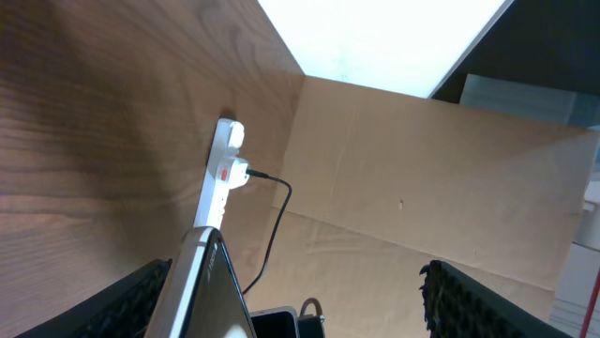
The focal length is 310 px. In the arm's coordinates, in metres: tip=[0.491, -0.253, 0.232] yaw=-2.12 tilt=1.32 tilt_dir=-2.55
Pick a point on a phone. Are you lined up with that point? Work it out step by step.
Phone: pixel (201, 310)
Going straight down, the gripper lands: left of the image
Offset right in the image: about -0.022 m, ignoring height (the point only appears right of the landing spot because of the viewpoint)
Offset up in the image: about 0.022 m
Image right, in the arm's axes = (cos(yaw), sin(yaw)) = (cos(-2.12), sin(-2.12)) = (-0.522, -0.853)
Image up, in the arm's axes = (-sin(yaw), cos(yaw)) = (0.853, -0.522)
Move = offset right * image right + offset up * image up = -0.022 * (-0.522, -0.853) + 0.022 * (0.853, -0.522) = (0.030, 0.007) m
Target = tip + move = (0.491, -0.253) + (0.030, 0.007) = (0.521, -0.246) m
Length of the move = sqrt(0.030^2 + 0.007^2) = 0.031 m
Lined up (within 0.02 m)? 0.031 >= 0.02, so no
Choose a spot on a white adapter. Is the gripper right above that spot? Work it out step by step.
White adapter: pixel (226, 176)
Going straight down, the gripper lands: left of the image
Offset right in the image: about 0.218 m
Offset up in the image: about -0.276 m
Image right, in the arm's axes = (cos(yaw), sin(yaw)) = (cos(-2.12), sin(-2.12)) = (-0.522, -0.853)
Image up, in the arm's axes = (-sin(yaw), cos(yaw)) = (0.853, -0.522)
Move = offset right * image right + offset up * image up = 0.218 * (-0.522, -0.853) + (-0.276) * (0.853, -0.522) = (-0.349, -0.042) m
Target = tip + move = (0.491, -0.253) + (-0.349, -0.042) = (0.142, -0.295) m
Length of the move = sqrt((-0.349)^2 + (-0.042)^2) = 0.352 m
Lined up (within 0.02 m)? 0.352 >= 0.02, so no
